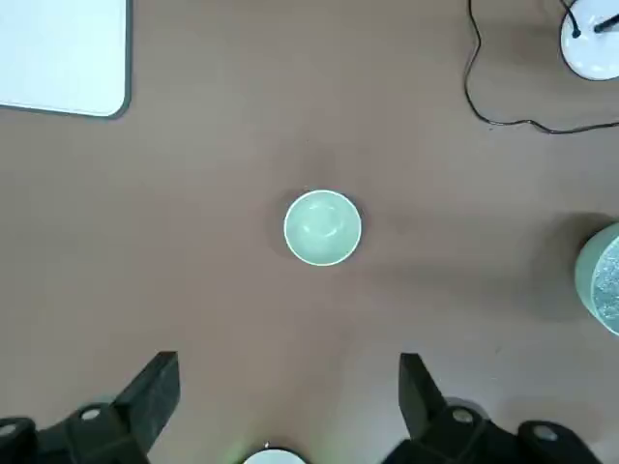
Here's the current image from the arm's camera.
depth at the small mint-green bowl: 627 mm
